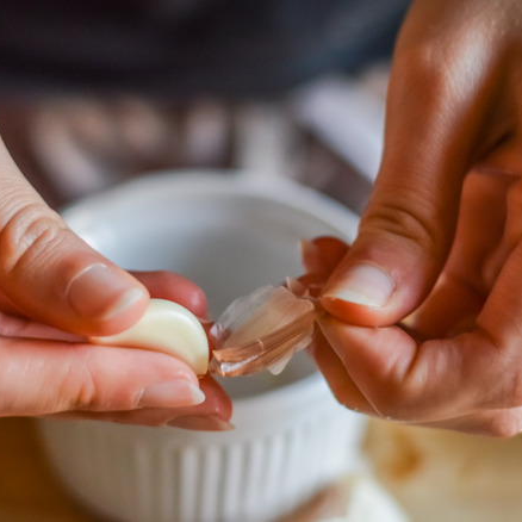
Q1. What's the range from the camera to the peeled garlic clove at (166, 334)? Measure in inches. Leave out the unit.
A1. 10.8

